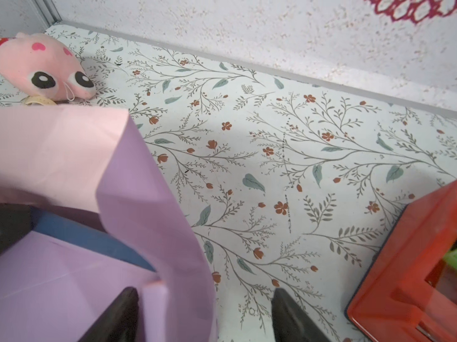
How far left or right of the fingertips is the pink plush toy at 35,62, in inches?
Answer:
9.4 in to the left
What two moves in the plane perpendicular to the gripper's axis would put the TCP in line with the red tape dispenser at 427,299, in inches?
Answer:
6.8 in to the right, 2.4 in down
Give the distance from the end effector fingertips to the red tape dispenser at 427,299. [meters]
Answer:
approx. 0.187 m
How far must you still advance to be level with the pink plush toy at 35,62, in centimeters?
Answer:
approx. 27.9 cm
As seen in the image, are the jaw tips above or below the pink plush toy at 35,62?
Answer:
below
